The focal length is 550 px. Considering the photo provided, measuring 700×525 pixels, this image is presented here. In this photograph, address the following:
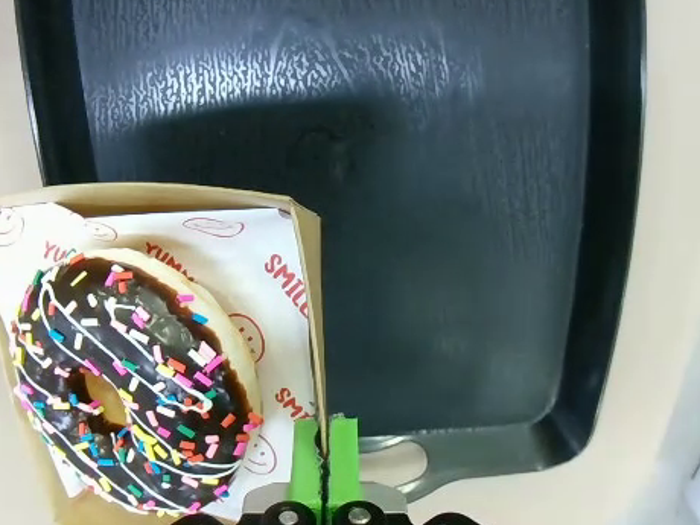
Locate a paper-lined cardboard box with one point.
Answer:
[311, 276]

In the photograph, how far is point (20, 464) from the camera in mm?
338

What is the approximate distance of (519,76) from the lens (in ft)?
0.80

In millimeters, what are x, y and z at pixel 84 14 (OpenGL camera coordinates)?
(-125, 121, -226)

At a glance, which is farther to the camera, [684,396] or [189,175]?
[684,396]

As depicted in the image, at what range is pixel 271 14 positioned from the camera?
0.23 m

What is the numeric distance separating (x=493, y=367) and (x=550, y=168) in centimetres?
11.8

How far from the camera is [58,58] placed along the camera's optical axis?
22.5 cm

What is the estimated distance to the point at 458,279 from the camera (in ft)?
0.93

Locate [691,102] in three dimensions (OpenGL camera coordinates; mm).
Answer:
(187, 90, -254)

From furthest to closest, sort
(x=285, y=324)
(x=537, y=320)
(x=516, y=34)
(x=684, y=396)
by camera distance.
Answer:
(x=684, y=396) → (x=537, y=320) → (x=516, y=34) → (x=285, y=324)

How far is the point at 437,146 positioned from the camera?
0.844 feet

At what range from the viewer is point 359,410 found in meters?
0.32

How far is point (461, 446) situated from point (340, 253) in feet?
0.48

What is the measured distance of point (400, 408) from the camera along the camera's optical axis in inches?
12.45

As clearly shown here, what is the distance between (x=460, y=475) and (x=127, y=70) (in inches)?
11.37

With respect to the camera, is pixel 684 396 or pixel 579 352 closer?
pixel 579 352

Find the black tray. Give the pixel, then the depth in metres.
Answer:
(435, 108), 0.250 metres

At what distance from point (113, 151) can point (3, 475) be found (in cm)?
27.8
